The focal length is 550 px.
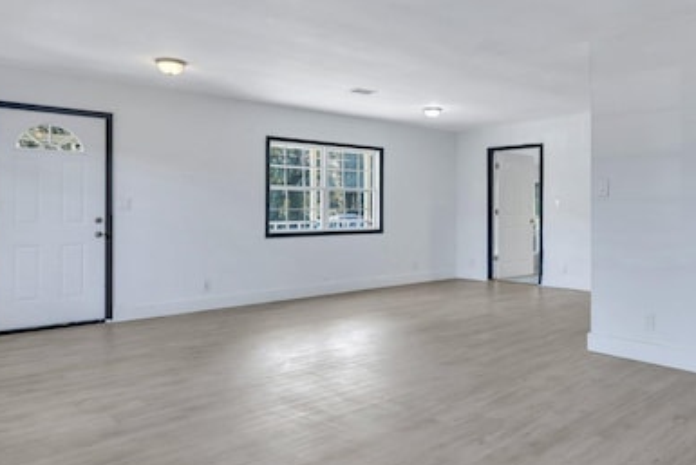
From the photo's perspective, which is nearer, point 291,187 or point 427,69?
point 427,69

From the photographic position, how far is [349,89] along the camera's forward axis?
5.98 metres

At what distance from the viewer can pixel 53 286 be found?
5853mm

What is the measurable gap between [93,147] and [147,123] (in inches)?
22.9

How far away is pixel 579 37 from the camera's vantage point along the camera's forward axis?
392 cm

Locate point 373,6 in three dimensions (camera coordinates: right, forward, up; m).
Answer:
(0.18, 3.55, 1.49)

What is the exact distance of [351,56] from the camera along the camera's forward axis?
473 cm

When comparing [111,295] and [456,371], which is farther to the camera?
[111,295]

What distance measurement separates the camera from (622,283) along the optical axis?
3.92m

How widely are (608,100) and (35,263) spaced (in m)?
5.40

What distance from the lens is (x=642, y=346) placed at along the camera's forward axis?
151 inches

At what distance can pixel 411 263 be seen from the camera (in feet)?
28.0

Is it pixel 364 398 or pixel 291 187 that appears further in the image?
pixel 291 187

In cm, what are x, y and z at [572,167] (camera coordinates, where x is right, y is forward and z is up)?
(319, 730, 92)

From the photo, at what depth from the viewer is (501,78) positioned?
5.29 m

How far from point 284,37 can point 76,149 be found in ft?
9.24

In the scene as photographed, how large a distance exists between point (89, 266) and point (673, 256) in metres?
5.43

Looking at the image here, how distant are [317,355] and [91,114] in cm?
349

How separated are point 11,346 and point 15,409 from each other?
6.10ft

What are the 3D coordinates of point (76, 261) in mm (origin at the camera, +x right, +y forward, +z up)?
(-2608, 5947, -273)

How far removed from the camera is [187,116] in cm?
652

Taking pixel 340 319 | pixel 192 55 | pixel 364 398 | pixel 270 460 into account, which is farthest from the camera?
pixel 340 319

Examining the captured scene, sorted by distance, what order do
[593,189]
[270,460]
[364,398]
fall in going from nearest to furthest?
[270,460], [364,398], [593,189]
